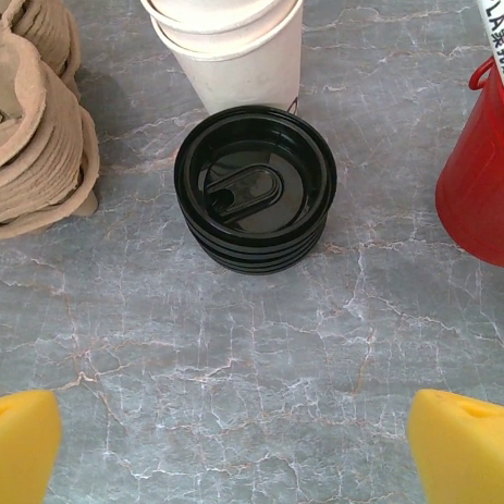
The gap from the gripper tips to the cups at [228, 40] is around 20.7 centimetres.
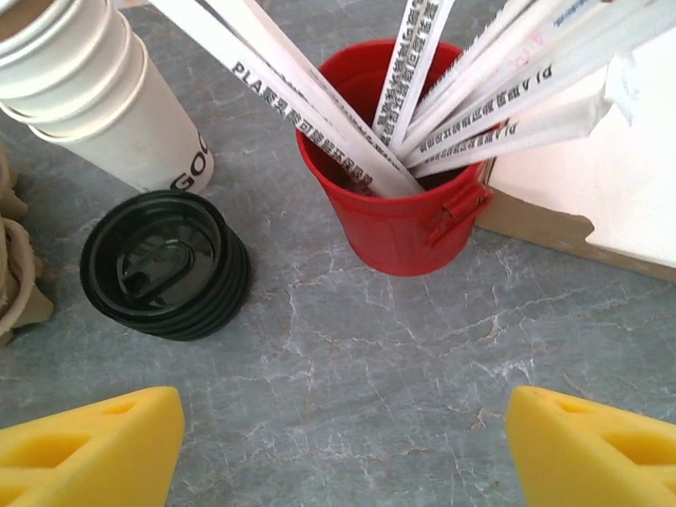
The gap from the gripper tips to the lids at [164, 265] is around 21.0 centimetres.
